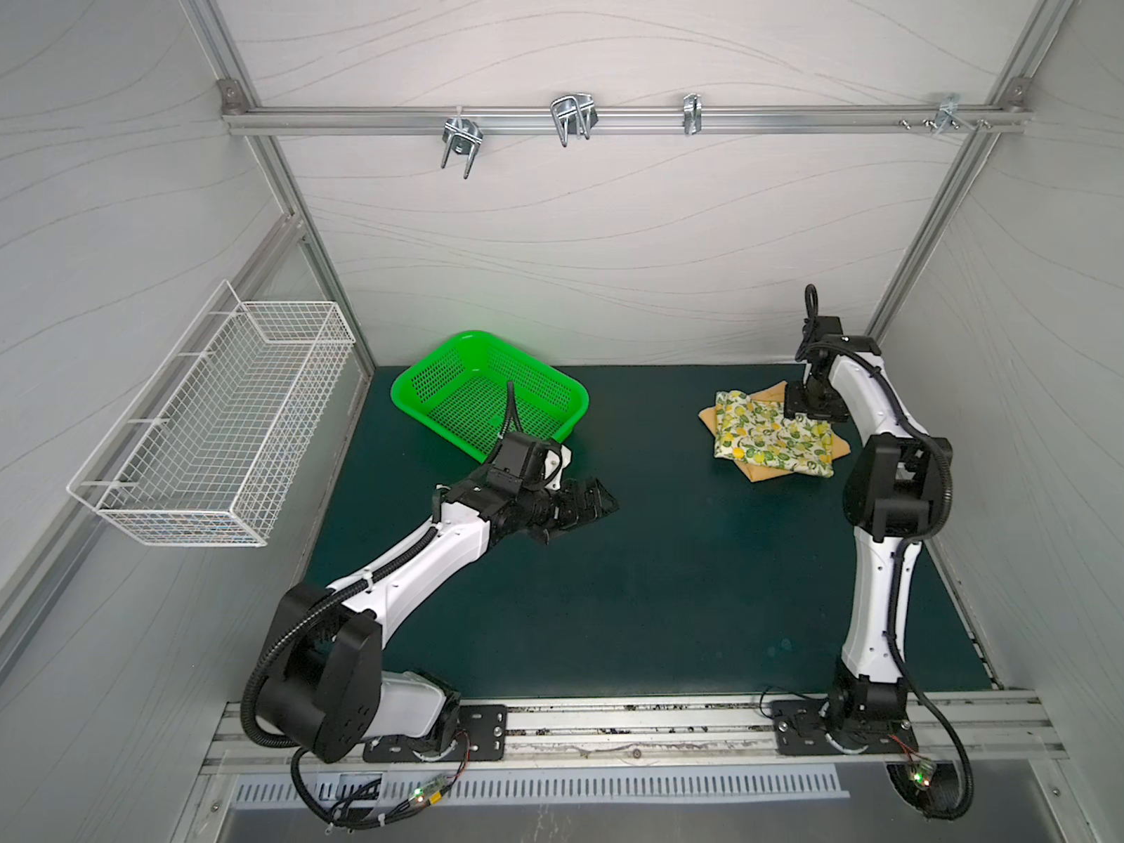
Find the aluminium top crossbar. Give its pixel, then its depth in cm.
(919, 115), 81.8 cm
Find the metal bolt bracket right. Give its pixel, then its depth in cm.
(950, 112), 78.5 cm
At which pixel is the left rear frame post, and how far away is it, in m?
(276, 169), 0.875 m
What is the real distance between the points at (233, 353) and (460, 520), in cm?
47.2
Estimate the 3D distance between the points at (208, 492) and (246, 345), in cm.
24.7
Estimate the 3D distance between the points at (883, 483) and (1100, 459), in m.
0.326
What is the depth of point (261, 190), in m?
0.893
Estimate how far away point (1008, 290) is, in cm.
84.0
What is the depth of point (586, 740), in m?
0.750
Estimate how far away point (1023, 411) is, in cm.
80.5
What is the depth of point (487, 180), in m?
0.907
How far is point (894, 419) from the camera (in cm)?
65.1
